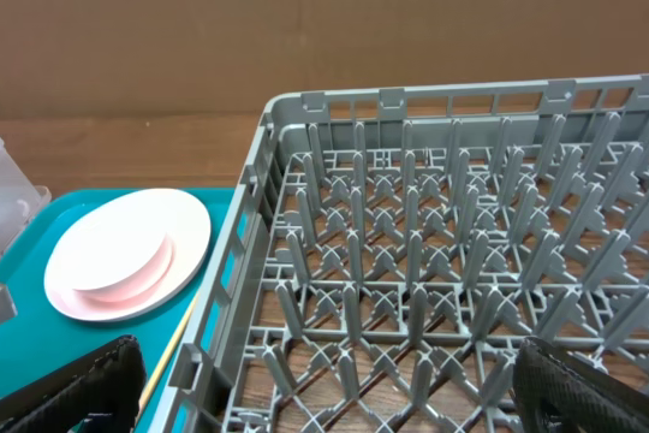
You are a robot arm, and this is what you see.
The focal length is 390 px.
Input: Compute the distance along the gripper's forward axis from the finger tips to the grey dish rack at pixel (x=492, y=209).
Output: 0.319 m.
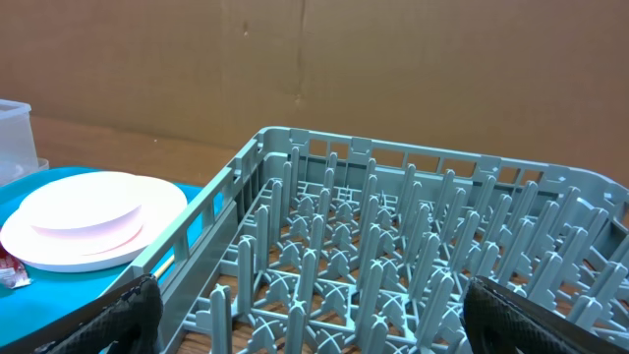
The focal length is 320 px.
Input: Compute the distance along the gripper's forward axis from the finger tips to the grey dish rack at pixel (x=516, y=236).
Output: 0.198 m.
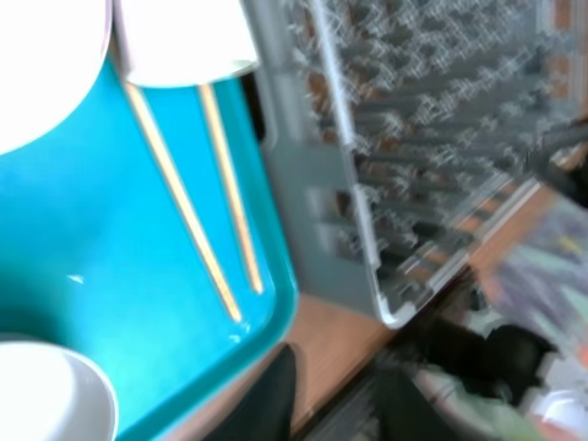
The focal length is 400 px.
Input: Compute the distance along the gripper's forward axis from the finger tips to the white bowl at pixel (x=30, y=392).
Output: 0.095 m.
